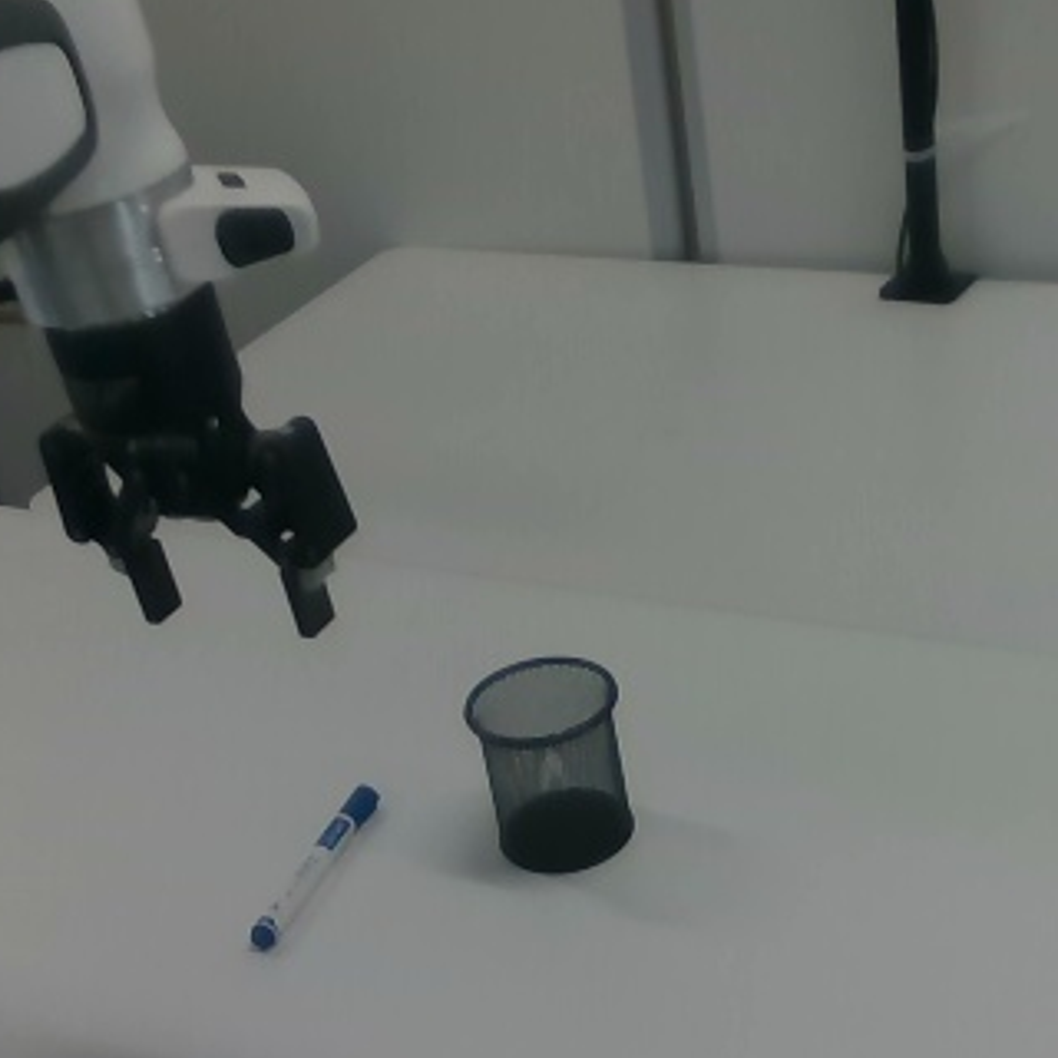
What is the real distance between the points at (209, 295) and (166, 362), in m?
0.040
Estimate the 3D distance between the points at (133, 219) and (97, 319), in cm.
4.5
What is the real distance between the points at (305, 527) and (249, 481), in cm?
4.4
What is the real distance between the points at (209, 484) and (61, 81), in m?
0.196
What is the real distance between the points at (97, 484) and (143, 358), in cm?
11.8
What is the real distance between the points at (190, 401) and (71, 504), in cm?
11.5
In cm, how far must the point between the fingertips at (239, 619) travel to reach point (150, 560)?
5.3
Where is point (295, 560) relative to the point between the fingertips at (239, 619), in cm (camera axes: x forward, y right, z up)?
-5.6, 3.7, 2.4
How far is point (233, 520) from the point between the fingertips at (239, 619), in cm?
7.5
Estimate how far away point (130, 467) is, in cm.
90.5
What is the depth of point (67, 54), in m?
0.760
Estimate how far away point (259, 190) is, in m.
0.852
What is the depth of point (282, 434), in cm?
87.6
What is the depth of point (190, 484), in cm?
89.5
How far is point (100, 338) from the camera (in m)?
0.857
